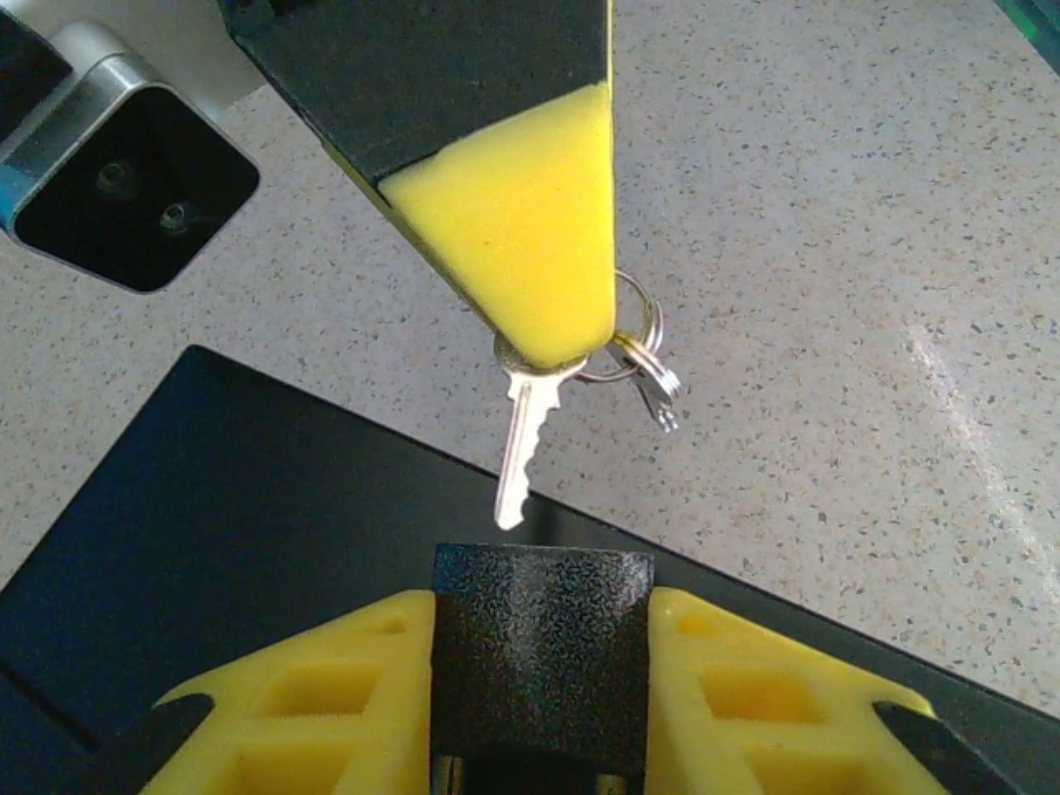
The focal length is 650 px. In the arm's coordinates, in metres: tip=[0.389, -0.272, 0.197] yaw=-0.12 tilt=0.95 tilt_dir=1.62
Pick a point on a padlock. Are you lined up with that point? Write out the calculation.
Padlock: pixel (539, 655)
Going straight down, the gripper lands at: (538, 633)
Gap right in the picture ≈ 0.002 m
Gap up in the picture ≈ -0.004 m
Picture right, in the arm's axes = (cos(yaw), sin(yaw)) = (cos(-0.12), sin(-0.12)) = (0.993, -0.120)
Picture up, in the arm's axes = (-sin(yaw), cos(yaw)) = (0.120, 0.993)
Move = gap right × picture right + gap up × picture up = 0.002 × (0.993, -0.120) + (-0.004) × (0.120, 0.993) = (0.002, -0.004) m
Goal = tip + move = (0.389, -0.272) + (0.002, -0.004) = (0.391, -0.276) m
Length of the move = √(0.002² + (-0.004)²) = 0.004 m
Lined up (within 0.02 m)? 0.004 < 0.02, so yes
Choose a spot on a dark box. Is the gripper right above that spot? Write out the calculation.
Dark box: pixel (217, 530)
Going straight down, the gripper lands at: (538, 633)
Gap right in the picture ≈ -0.065 m
Gap up in the picture ≈ 0.020 m
Picture right, in the arm's axes = (cos(yaw), sin(yaw)) = (cos(-0.12), sin(-0.12)) = (0.993, -0.120)
Picture up, in the arm's axes = (-sin(yaw), cos(yaw)) = (0.120, 0.993)
Move = gap right × picture right + gap up × picture up = -0.065 × (0.993, -0.120) + 0.020 × (0.120, 0.993) = (-0.062, 0.028) m
Goal = tip + move = (0.389, -0.272) + (-0.062, 0.028) = (0.327, -0.244) m
Length of the move = √((-0.062)² + 0.028²) = 0.068 m
Lined up (within 0.02 m)? 0.068 ≥ 0.02, so no
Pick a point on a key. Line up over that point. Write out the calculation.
Key: pixel (525, 444)
Going straight down, the gripper lands at: (538, 633)
Gap right in the picture ≈ 0.000 m
Gap up in the picture ≈ 0.027 m
Picture right, in the arm's axes = (cos(yaw), sin(yaw)) = (cos(-0.12), sin(-0.12)) = (0.993, -0.120)
Picture up, in the arm's axes = (-sin(yaw), cos(yaw)) = (0.120, 0.993)
Move = gap right × picture right + gap up × picture up = 0.000 × (0.993, -0.120) + 0.027 × (0.120, 0.993) = (0.003, 0.027) m
Goal = tip + move = (0.389, -0.272) + (0.003, 0.027) = (0.392, -0.245) m
Length of the move = √(0.003² + 0.027²) = 0.027 m
Lined up before the move (within 0.02 m)? 0.027 ≥ 0.02, so no
